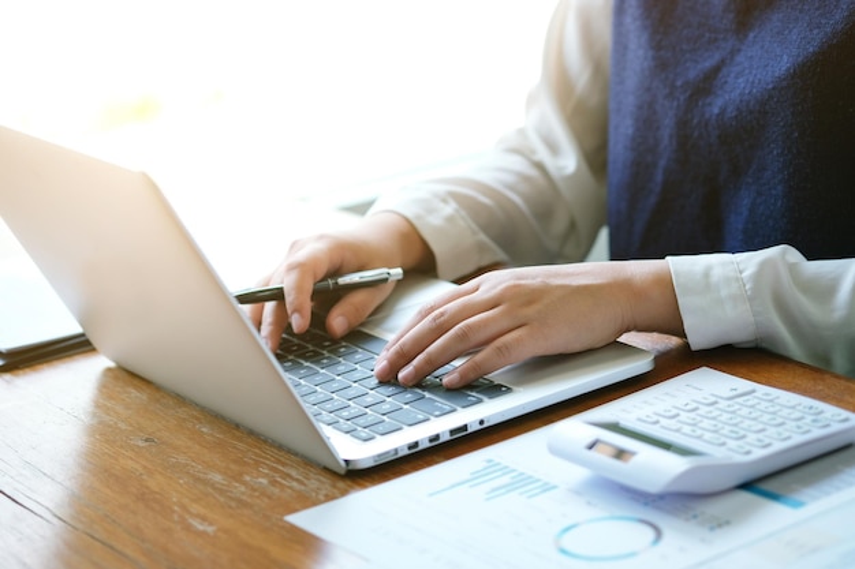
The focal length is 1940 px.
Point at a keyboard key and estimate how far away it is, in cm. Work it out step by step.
Position in the image: (456, 397)
Edge pixels: (429, 392), (482, 401)
Size in the image = sqrt((482 - 429)^2 + (401 - 392)^2) = 54 px
Actual size: about 3.2 cm
Depth = focal length * actual size / size in the image = 1940 * 3.2 / 54 = 115.0 cm
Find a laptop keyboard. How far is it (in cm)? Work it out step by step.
Position in the image: (358, 385)
Edge pixels: (276, 358), (506, 393)
Size in the image = sqrt((506 - 276)^2 + (393 - 358)^2) = 233 px
Actual size: about 13.8 cm
Depth = focal length * actual size / size in the image = 1940 * 13.8 / 233 = 114.9 cm
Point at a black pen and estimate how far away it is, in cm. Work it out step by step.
Position in the image: (324, 285)
Edge pixels: (235, 299), (403, 273)
Size in the image = sqrt((403 - 235)^2 + (299 - 273)^2) = 170 px
Actual size: about 11.4 cm
Depth = focal length * actual size / size in the image = 1940 * 11.4 / 170 = 130.1 cm
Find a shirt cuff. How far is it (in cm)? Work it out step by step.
Position in the image: (443, 232)
Edge pixels: (391, 193), (488, 265)
Size in the image = sqrt((488 - 391)^2 + (265 - 193)^2) = 121 px
Actual size: about 9.0 cm
Depth = focal length * actual size / size in the image = 1940 * 9.0 / 121 = 144.3 cm
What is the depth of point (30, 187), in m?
1.150
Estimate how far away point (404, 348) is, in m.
1.171
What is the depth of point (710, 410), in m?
1.069
